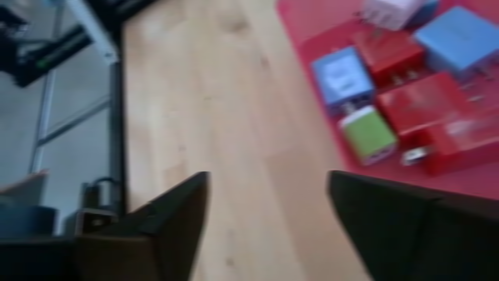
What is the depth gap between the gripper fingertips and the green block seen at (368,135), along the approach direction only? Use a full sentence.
The approach-axis offset between the TCP and the green block seen at (368,135) is 10.1 cm.
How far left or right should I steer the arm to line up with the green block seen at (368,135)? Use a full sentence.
Measured left/right from the fingertips, the green block seen at (368,135) sits 8.8 cm to the right.
